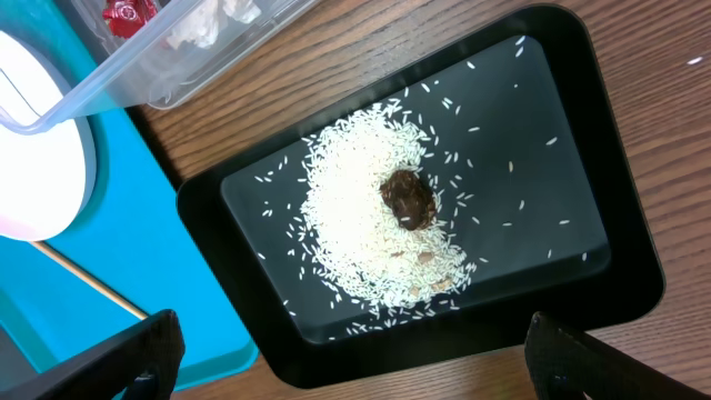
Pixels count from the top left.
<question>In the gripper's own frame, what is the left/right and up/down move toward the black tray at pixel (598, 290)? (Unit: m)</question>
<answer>Right by 0.162 metres and down by 0.083 metres</answer>
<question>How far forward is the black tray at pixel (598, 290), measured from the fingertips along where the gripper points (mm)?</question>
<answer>About 120 millimetres</answer>
